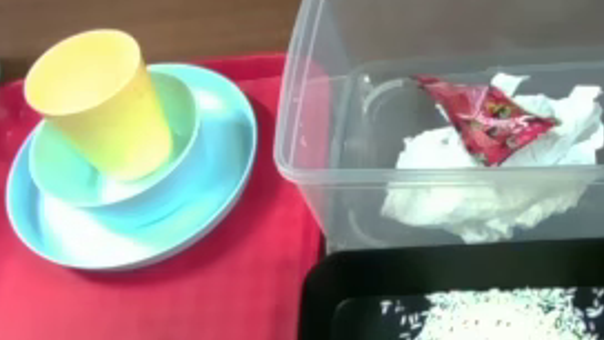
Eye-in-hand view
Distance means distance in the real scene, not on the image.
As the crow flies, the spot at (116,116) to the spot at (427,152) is 200 mm.
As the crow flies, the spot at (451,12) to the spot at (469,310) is 208 mm.
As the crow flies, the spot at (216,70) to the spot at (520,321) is 318 mm.
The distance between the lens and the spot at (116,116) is 487 mm.
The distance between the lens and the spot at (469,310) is 421 mm.
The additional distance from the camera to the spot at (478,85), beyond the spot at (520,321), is 113 mm.
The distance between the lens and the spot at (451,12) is 499 mm.
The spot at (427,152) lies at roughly 470 mm from the camera.
